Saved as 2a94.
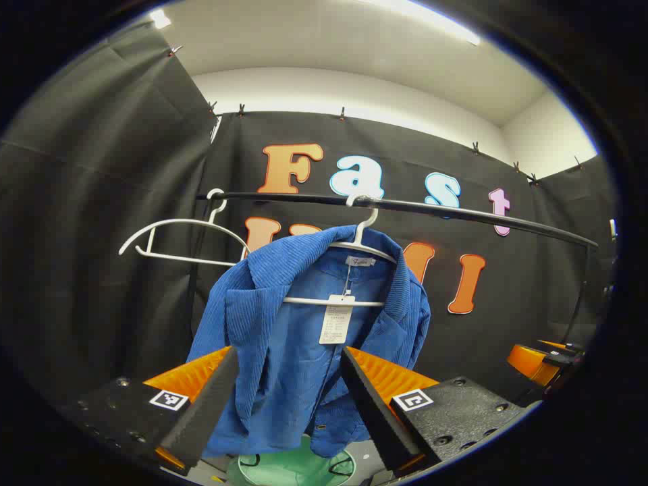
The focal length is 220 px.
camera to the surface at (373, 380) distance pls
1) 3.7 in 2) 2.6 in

1

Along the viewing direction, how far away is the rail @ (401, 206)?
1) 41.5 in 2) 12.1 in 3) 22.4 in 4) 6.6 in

2

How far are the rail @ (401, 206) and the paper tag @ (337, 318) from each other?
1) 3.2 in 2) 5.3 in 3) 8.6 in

3

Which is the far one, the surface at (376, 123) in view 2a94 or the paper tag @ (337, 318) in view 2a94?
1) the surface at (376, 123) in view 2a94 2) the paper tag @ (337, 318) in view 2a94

1

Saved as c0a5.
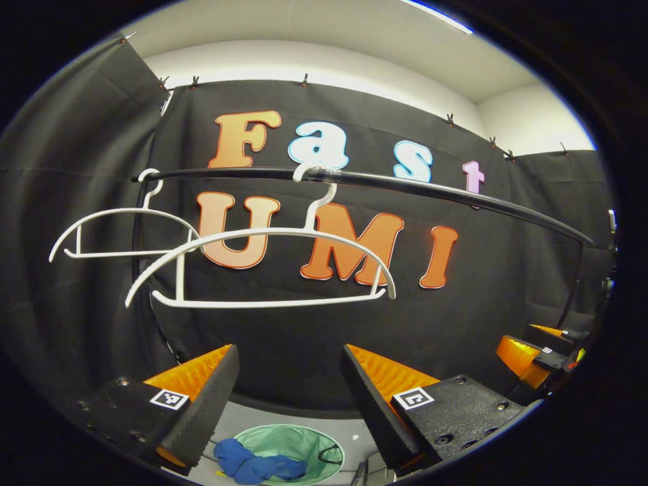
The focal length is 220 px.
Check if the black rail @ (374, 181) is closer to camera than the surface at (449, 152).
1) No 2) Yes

2

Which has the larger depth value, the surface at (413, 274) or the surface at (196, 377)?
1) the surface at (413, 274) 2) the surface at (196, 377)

1

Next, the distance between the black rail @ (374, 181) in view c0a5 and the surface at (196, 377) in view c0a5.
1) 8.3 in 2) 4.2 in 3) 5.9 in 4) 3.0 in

1

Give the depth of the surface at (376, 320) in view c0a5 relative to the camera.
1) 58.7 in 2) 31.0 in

2

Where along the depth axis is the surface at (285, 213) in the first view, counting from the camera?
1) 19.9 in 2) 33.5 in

2

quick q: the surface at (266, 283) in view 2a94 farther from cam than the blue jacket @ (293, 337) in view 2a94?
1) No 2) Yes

1

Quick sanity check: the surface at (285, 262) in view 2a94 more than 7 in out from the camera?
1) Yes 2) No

1

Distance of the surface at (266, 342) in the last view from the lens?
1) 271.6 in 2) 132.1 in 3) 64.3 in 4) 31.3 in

4

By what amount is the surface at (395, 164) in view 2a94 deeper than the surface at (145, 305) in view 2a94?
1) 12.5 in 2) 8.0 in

1

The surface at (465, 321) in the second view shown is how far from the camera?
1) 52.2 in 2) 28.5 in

2

